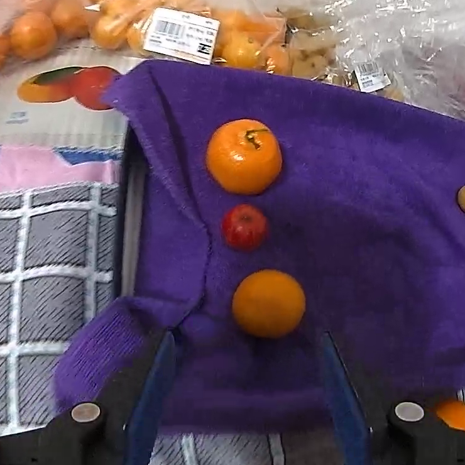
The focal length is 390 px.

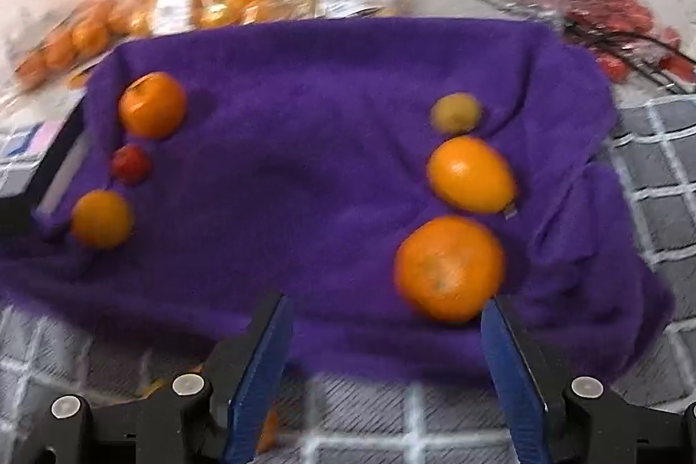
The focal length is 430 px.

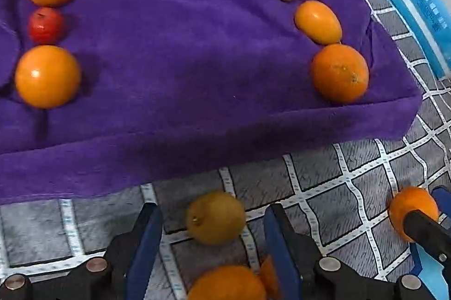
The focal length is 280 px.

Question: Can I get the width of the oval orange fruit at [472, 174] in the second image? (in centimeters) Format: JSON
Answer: {"estimate_cm": 4}

